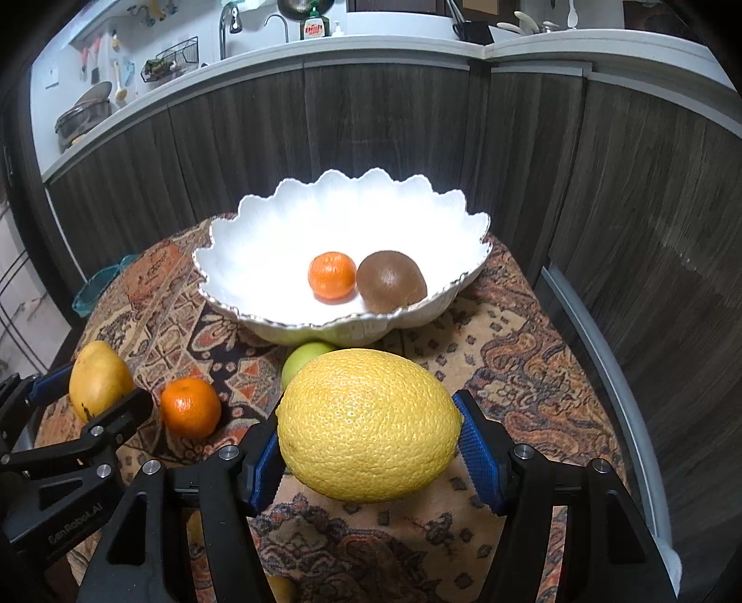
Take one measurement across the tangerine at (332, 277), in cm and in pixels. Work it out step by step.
True span ≈ 4.6 cm
Edge pixels: (332, 251), (332, 303)
Span in pixels = 303 - 251 = 52 px
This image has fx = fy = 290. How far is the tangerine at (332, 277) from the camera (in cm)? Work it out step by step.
Distance = focal length * true span / span in pixels = 290 * 4.6 / 52 = 25.7 cm
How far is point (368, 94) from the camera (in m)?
0.524
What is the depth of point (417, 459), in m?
0.073
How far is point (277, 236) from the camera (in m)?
0.326
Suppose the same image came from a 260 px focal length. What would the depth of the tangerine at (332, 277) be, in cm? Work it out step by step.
Distance = focal length * true span / span in pixels = 260 * 4.6 / 52 = 23.0 cm
